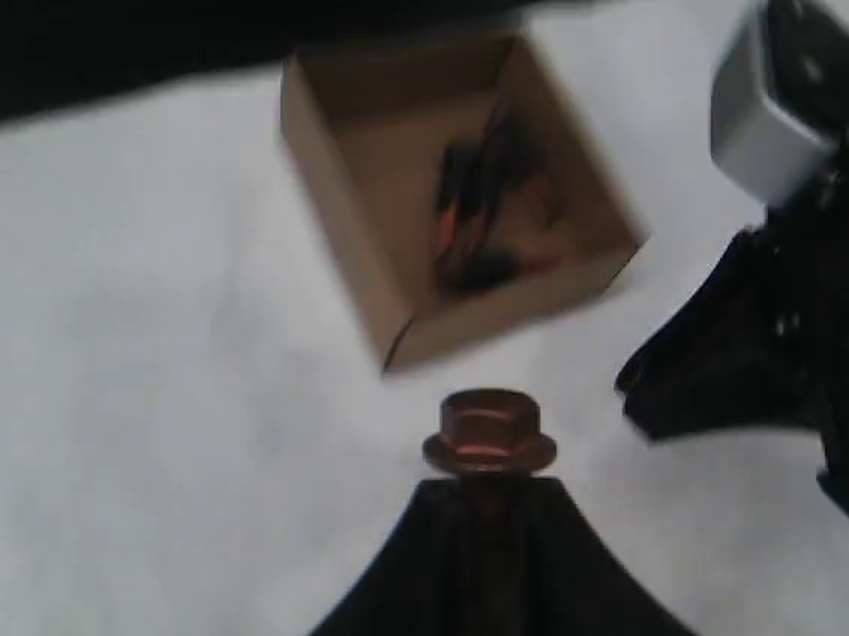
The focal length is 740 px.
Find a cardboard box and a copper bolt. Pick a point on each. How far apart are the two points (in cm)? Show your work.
Cardboard box: at (377, 287), depth ~ 37.6 cm
Copper bolt: at (491, 435), depth ~ 10.5 cm
Difference across the image ~ 6.5 cm
Depth difference = 37.6 - 10.5 = 27.1 cm
Straight-line distance = sqrt(difference across the image**2 + depth difference**2) = sqrt(6.5**2 + 27.1**2) = 27.9 cm
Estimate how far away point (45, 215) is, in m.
0.388
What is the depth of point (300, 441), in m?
0.361
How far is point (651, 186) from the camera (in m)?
0.500
